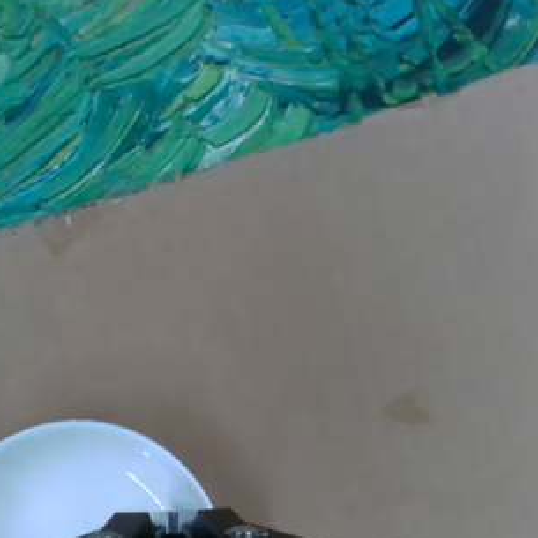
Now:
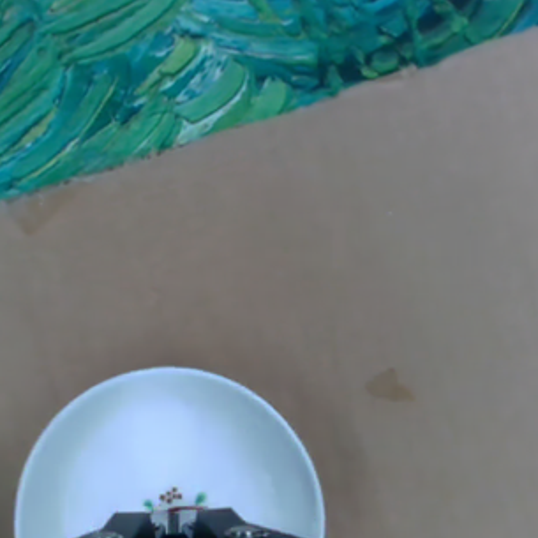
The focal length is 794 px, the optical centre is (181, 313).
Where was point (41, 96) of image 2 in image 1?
[68, 119]
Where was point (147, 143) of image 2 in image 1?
[171, 167]
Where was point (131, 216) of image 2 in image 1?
[155, 237]
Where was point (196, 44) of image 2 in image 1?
[220, 71]
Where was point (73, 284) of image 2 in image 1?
[97, 304]
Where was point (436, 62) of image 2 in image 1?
[456, 90]
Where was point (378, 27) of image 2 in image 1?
[399, 55]
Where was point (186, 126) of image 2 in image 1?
[209, 150]
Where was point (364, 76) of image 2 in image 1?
[385, 103]
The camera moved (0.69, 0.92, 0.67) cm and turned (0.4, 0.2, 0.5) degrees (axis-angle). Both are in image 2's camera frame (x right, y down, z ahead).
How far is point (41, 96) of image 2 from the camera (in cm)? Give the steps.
Same point in image 1: (68, 119)
Lens distortion: small
With the camera's turn undone = (68, 119) rotated by (-0.4, -0.2, -0.5) degrees = (64, 126)
Disparity in y = 126 - 96 = 30 px
Pixels from centre = 126 - 313 = -187 px
Depth = (focal length * move down - pixels from centre * move ahead) / disparity = (794 * 0.92 - (-187) * 0.67) / 30 = (730.48 - (-125.29)) / 30 = 855.77 / 30 = 28.5 cm
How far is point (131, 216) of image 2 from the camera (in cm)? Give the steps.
Same point in image 1: (155, 237)
Lens distortion: small
With the camera's turn undone = (155, 237) rotated by (-0.4, -0.2, -0.5) degrees = (152, 243)
Disparity in y = 243 - 216 = 27 px
Pixels from centre = 243 - 313 = -70 px
Depth = (focal length * move down - pixels from centre * move ahead) / disparity = (794 * 0.92 - (-70) * 0.67) / 27 = (730.48 - (-46.9)) / 27 = 777.38 / 27 = 28.8 cm
